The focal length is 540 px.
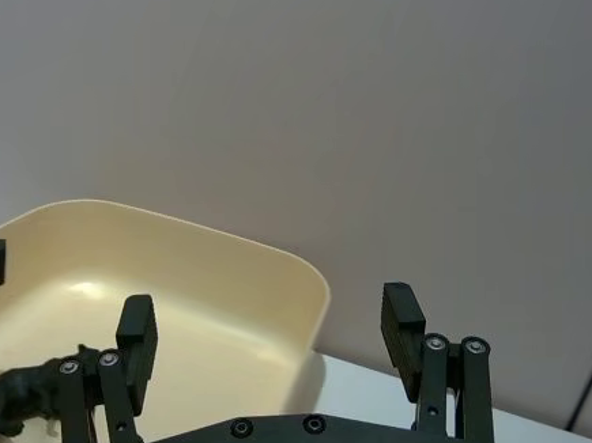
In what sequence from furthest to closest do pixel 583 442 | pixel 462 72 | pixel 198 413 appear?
1. pixel 583 442
2. pixel 198 413
3. pixel 462 72

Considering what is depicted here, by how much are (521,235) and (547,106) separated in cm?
9.1

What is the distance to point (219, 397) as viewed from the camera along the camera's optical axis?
0.38m

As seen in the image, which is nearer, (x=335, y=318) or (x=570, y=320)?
(x=570, y=320)

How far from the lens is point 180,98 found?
1.266ft

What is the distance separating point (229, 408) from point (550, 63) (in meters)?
0.30

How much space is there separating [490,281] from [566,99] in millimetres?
137

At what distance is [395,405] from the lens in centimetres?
40.5

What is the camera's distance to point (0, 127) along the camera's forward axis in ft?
1.44

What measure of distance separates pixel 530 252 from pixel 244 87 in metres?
0.23

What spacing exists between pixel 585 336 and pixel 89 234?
38.8 cm

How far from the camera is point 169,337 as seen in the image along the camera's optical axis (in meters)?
0.42

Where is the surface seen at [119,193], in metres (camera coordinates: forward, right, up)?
(0.440, -0.149, 0.023)

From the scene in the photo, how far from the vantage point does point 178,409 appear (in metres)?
0.37

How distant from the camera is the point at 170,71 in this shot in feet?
1.24

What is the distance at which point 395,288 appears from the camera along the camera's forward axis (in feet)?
0.58

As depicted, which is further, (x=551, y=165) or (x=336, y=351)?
(x=336, y=351)

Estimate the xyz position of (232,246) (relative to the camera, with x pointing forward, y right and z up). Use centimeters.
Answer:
(41.3, -5.0, -1.9)

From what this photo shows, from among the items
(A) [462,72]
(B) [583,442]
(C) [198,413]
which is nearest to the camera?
(A) [462,72]

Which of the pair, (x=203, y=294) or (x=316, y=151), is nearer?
(x=316, y=151)

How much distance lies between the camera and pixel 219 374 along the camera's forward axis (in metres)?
0.40

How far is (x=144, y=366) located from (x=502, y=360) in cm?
33.7

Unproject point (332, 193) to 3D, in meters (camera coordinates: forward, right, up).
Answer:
(0.392, 0.026, 0.021)
